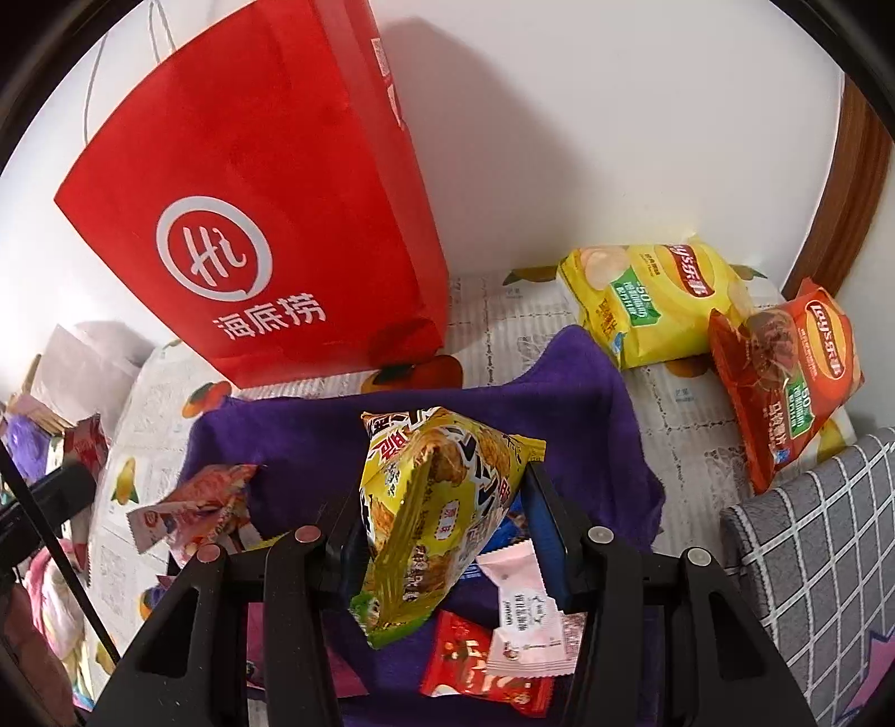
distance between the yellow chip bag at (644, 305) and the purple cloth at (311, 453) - 25.6 cm.
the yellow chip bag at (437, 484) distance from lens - 7.5 cm.
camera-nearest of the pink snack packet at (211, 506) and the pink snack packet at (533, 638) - The pink snack packet at (533, 638).
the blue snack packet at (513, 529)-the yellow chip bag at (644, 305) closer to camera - The blue snack packet.
